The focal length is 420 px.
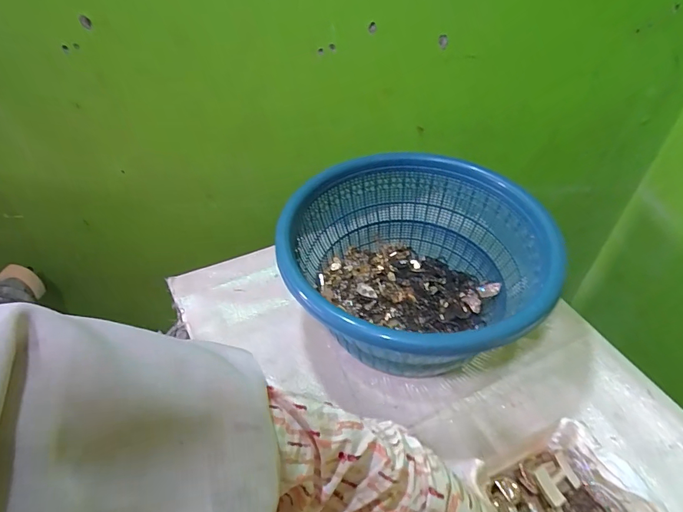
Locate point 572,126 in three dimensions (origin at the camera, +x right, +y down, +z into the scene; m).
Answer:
(0.625, -0.352, 1.139)

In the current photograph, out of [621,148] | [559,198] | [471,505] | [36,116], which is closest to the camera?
[471,505]

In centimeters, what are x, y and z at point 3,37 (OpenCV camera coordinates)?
(-72.2, -46.8, 89.4)

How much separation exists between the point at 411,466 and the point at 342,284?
421 mm

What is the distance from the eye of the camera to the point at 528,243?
63.4 cm

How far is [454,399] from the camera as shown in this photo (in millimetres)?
619

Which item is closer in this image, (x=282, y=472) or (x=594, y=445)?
(x=282, y=472)

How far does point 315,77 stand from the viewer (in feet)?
3.360

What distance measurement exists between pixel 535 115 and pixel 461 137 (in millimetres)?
198

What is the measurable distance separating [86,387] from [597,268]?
151.9cm

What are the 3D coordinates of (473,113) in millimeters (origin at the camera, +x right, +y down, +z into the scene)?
(368, -399, 1178)

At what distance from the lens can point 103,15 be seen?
0.818 metres

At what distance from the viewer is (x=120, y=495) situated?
0.189 meters

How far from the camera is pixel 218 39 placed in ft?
2.790

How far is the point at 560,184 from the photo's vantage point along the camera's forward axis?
1235 mm

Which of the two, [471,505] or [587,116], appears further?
[587,116]

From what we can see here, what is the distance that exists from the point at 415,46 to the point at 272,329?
794mm

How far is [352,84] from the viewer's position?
1.086 metres

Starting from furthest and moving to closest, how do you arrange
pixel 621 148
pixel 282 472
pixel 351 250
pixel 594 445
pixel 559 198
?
1. pixel 559 198
2. pixel 621 148
3. pixel 351 250
4. pixel 594 445
5. pixel 282 472

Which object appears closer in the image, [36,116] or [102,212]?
[36,116]

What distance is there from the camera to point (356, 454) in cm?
29.5

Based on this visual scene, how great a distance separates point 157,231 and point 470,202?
91.7 centimetres

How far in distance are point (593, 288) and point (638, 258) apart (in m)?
0.202
